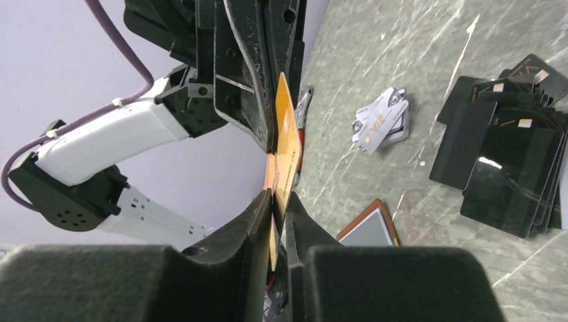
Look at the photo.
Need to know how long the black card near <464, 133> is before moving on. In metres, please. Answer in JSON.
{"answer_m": 0.084}

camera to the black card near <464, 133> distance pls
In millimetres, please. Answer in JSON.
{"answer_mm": 283}

